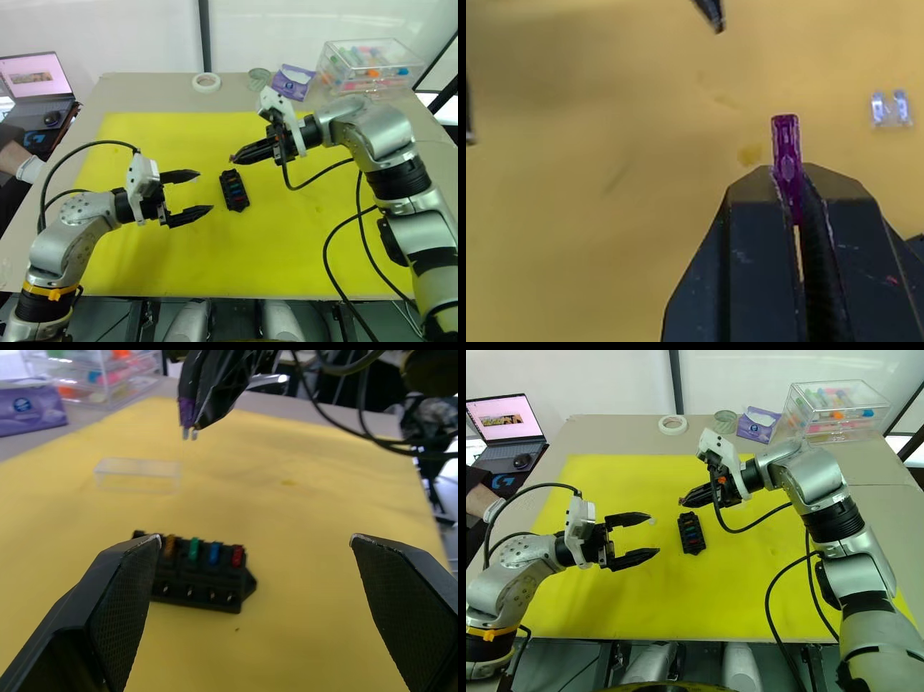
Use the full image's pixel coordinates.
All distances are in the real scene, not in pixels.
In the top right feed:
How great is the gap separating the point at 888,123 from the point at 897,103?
11 millimetres

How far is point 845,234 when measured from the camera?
7.1cm

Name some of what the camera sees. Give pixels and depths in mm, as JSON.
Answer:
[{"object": "purple fuse", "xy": [786, 153], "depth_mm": 99}, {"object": "pale grey fuse", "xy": [891, 108], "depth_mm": 248}]

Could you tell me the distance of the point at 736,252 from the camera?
69 millimetres

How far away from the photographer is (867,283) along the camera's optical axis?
65 mm

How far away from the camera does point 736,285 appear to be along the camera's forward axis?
66 millimetres

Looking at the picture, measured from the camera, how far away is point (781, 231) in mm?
72

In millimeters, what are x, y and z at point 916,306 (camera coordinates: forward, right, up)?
(64, 26, -16)

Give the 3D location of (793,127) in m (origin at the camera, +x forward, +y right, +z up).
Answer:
(0.107, 0.019, 0.008)

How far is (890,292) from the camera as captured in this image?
2.53 inches

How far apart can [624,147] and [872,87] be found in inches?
4.81

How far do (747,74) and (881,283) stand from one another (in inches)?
8.76

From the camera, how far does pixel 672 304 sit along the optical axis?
0.069 m

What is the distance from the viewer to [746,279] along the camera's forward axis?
0.066 meters

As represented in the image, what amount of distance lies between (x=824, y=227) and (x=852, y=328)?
0.016 meters
